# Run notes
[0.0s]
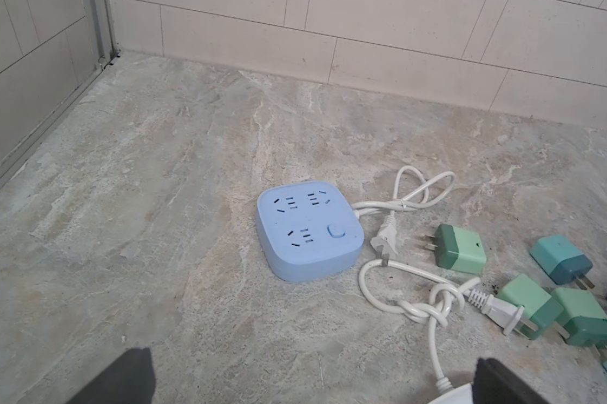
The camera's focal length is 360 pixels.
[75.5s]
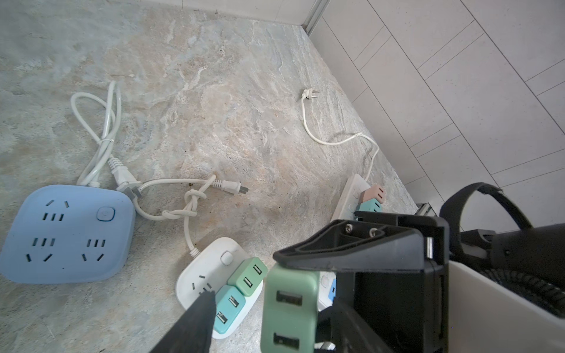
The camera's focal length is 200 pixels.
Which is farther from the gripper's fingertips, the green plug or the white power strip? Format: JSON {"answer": "white power strip"}
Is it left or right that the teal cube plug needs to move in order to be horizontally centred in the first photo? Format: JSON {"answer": "left"}
